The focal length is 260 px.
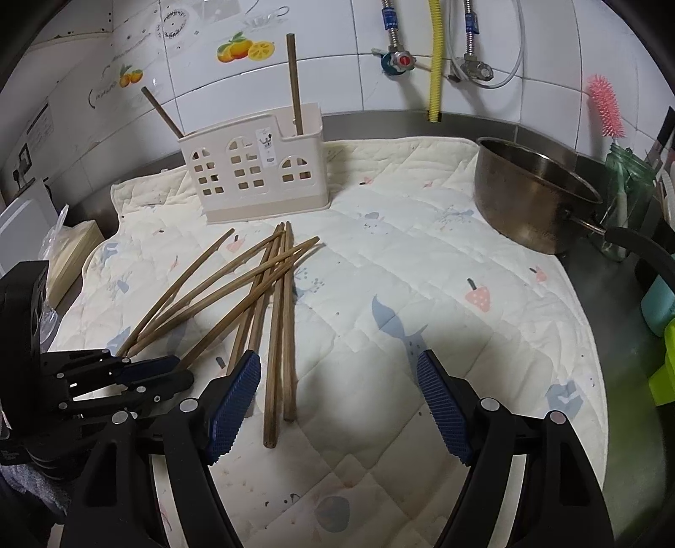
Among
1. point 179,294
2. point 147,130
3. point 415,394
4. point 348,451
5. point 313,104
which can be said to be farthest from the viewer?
point 147,130

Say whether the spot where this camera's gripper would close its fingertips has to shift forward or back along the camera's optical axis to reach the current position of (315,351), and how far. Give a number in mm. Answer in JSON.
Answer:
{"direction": "forward", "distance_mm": 58}

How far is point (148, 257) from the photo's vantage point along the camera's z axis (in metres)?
0.32

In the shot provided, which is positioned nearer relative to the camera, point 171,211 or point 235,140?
point 235,140

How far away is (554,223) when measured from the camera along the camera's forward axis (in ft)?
0.66

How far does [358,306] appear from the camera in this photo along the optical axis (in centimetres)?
21.2

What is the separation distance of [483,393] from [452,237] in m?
0.18

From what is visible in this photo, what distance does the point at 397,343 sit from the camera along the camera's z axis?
0.18 meters

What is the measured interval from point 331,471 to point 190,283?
0.791ft

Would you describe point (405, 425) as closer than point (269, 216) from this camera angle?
Yes

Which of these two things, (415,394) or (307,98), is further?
(307,98)

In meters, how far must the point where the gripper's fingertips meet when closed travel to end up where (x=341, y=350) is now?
0.06

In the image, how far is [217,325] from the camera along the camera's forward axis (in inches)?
8.09

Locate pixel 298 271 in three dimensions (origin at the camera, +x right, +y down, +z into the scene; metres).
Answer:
(-0.038, -0.015, 0.254)

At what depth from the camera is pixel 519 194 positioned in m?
0.21

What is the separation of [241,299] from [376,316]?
4.93 inches

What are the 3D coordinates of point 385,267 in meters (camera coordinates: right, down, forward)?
(0.047, -0.018, 0.245)

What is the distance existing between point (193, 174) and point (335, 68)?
28.2 cm

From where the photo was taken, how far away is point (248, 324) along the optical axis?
210 millimetres

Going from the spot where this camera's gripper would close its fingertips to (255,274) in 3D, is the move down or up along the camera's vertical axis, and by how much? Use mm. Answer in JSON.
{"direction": "up", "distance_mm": 49}

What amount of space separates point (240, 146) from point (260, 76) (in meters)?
0.18

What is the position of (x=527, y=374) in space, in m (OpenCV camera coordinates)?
(0.141, 0.064, 0.145)

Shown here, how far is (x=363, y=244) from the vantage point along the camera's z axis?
274 mm

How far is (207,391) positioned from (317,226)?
257 mm

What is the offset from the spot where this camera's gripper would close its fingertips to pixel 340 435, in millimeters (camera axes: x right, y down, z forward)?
(1, 54, 11)

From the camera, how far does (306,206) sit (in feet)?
1.10

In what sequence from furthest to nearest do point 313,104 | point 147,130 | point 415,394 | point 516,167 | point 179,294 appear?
1. point 147,130
2. point 313,104
3. point 179,294
4. point 516,167
5. point 415,394
